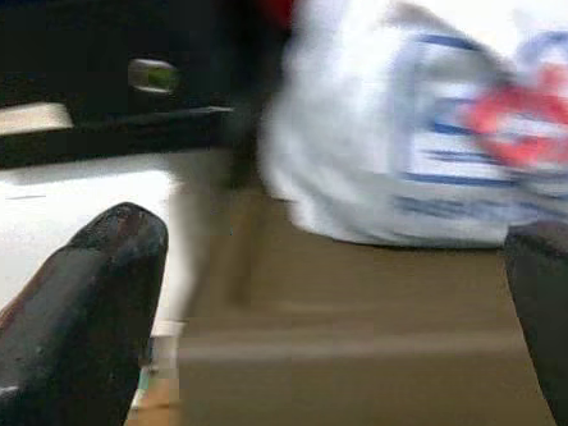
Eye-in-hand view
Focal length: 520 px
The spot at pixel x=291, y=257 is how far from the spot at pixel x=204, y=105? Give it in inches. -> About 5.2 in.
Along the viewing direction, how far away is the spot at pixel x=291, y=257? Give it in inches. -> About 15.1 in.
At what distance from the camera does the spot at pixel x=39, y=415 appear? Give it in inches. -> About 2.3 in.
Work out how far the spot at pixel x=555, y=36 is from the camera's viewpoint. Give it in inches. -> About 12.9 in.
Under 9 in from the camera, the spot at pixel x=204, y=105? -> No.
